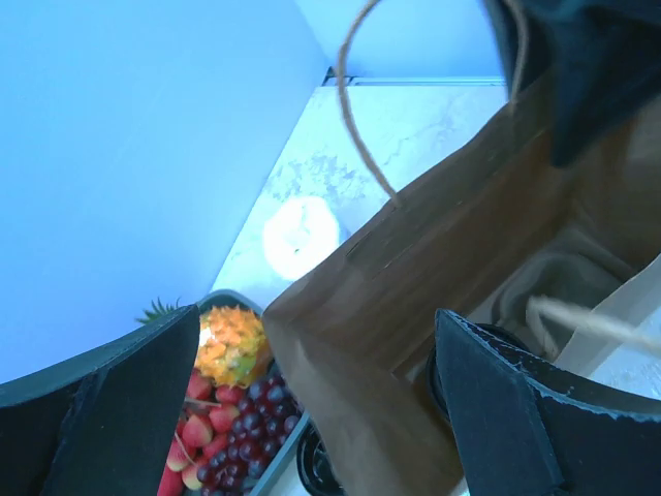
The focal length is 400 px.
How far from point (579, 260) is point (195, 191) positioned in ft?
1.711

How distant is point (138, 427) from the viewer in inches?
4.00

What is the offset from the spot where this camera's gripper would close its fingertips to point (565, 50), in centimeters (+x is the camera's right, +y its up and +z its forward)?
(9.6, 10.2, 0.6)

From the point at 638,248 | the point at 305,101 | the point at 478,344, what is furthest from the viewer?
the point at 305,101

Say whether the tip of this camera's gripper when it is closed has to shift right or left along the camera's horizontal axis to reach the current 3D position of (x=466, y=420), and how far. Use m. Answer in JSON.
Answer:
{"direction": "right", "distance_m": 0.044}

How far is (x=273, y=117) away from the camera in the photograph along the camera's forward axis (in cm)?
71.0

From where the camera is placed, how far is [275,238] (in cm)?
50.3

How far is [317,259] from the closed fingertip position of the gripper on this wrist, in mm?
320

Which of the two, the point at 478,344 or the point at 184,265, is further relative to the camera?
the point at 184,265

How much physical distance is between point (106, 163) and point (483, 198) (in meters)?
0.458

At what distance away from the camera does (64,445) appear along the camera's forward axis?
0.241 ft

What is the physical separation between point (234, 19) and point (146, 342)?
2.094ft

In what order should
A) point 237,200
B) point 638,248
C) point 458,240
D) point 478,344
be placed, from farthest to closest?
1. point 237,200
2. point 638,248
3. point 458,240
4. point 478,344

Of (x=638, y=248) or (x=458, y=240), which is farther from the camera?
(x=638, y=248)

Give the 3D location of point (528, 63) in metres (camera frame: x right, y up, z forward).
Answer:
(0.098, 0.097, 0.205)

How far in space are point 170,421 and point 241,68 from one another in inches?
24.65

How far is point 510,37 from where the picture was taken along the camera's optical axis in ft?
0.623

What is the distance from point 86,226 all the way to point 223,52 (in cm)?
32.3

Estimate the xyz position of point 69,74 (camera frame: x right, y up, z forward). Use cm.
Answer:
(-30.7, 20.3, 45.7)

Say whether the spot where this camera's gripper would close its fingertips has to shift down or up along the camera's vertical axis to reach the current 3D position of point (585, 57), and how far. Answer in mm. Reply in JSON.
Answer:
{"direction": "up", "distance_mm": 99}

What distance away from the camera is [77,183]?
1.600 feet

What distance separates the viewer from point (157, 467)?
0.112 meters

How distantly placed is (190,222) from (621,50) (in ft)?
1.896

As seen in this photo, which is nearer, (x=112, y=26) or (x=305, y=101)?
(x=112, y=26)

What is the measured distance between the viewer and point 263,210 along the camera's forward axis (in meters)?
0.699

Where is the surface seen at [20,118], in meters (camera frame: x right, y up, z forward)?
(-0.343, 0.144, 0.431)

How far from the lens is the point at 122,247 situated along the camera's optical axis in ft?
1.797
